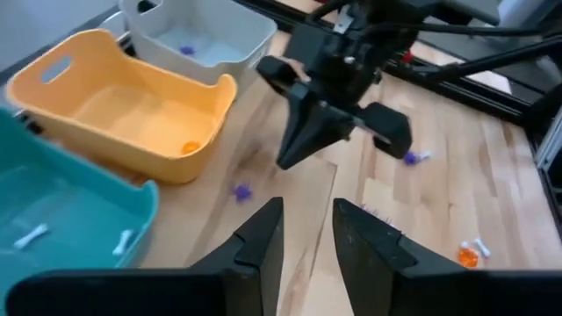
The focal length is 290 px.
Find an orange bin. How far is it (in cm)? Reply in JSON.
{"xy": [121, 108], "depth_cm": 37.8}
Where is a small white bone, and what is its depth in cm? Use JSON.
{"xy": [41, 228], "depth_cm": 27.3}
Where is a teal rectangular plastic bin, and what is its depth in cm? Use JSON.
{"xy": [61, 193], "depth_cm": 30.0}
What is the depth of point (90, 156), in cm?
33.0
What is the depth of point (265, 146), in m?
0.404
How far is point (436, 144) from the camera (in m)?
0.492
